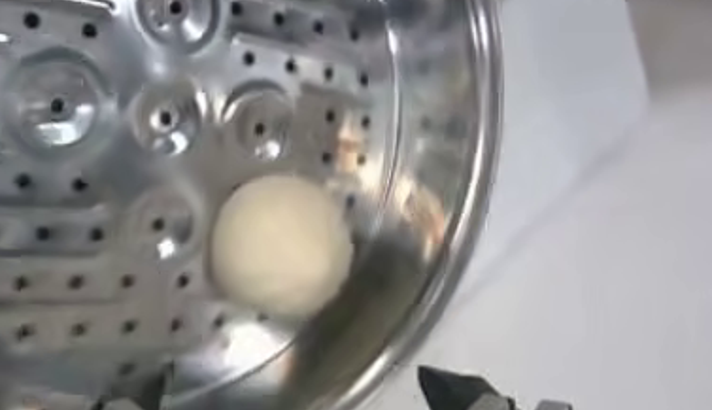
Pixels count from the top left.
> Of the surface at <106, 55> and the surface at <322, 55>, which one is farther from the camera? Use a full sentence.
Of the surface at <322, 55> and the surface at <106, 55>, the more remote from the camera is the surface at <322, 55>.
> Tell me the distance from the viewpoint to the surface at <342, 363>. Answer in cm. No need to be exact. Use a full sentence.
In camera coordinates, the surface at <342, 363> has a depth of 31 centimetres.
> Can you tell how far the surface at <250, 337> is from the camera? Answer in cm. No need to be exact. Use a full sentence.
Along the camera's viewing axis, the surface at <250, 337> is 33 centimetres out.
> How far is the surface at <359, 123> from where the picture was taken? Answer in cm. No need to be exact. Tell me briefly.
The surface at <359, 123> is at a depth of 35 centimetres.
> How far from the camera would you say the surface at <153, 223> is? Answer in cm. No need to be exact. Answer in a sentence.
The camera's distance to the surface at <153, 223> comes out to 30 centimetres.
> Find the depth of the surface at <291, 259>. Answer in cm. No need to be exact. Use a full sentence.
As far as I can tell, the surface at <291, 259> is 30 centimetres from the camera.
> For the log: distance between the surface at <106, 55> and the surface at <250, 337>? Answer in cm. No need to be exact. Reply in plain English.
Straight-line distance, the surface at <106, 55> to the surface at <250, 337>: 16 centimetres.
